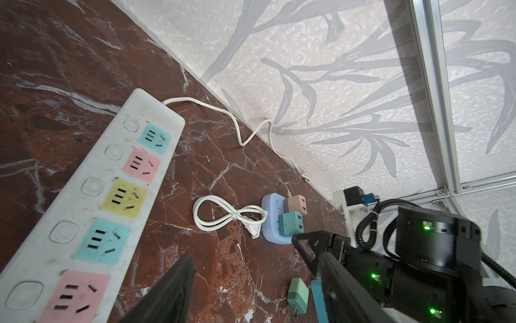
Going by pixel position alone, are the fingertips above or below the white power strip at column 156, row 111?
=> below
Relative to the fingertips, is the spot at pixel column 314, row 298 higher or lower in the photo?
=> lower
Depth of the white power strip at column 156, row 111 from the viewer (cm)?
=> 26.6
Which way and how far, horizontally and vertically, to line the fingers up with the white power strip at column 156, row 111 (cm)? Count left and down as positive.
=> 14.5, -2.9
